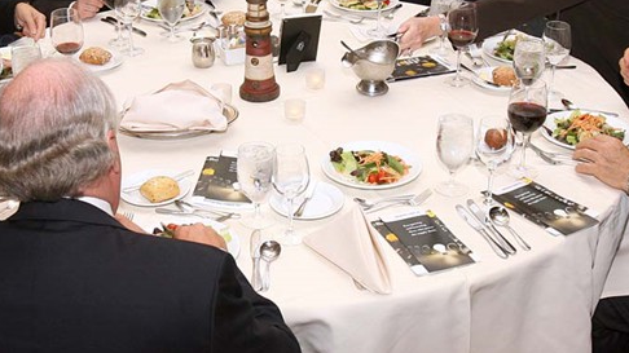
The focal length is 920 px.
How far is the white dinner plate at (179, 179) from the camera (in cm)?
226.0
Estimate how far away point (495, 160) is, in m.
2.328
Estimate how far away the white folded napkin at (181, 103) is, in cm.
249.8
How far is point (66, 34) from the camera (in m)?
3.109
